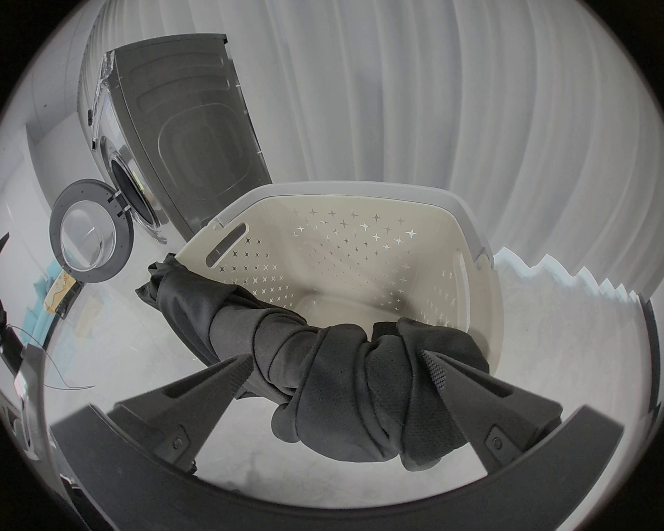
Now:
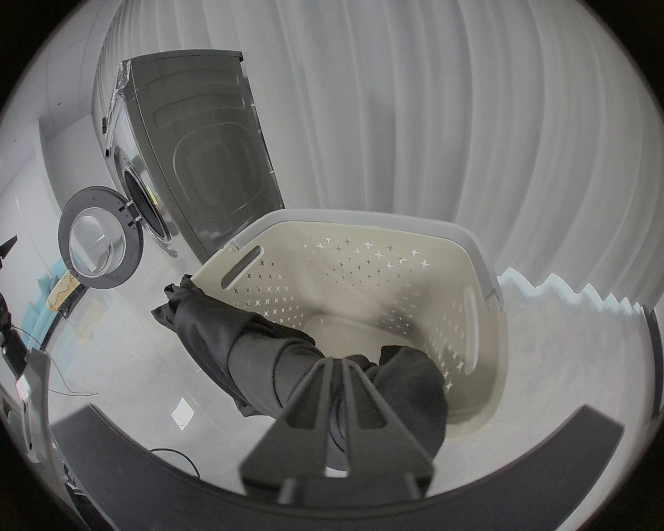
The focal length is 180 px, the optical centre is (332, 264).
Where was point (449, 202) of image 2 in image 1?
[440, 176]
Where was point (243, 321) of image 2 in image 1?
[224, 293]
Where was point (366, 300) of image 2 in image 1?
[356, 276]
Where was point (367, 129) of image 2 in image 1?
[354, 105]
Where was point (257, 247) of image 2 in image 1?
[242, 224]
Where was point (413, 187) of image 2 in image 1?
[402, 162]
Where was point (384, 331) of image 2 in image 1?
[376, 308]
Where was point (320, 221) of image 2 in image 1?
[305, 194]
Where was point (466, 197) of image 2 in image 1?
[456, 172]
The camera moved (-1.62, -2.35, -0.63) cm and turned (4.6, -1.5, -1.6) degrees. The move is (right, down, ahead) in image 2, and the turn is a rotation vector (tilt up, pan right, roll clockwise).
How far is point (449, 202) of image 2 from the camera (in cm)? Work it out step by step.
Same point in image 1: (440, 176)
Lens distortion: too large to triangulate
Estimated depth ≈ 44.9 cm
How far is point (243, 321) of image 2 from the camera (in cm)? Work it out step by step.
Same point in image 1: (224, 293)
Lens distortion: too large to triangulate
Estimated depth ≈ 19.1 cm
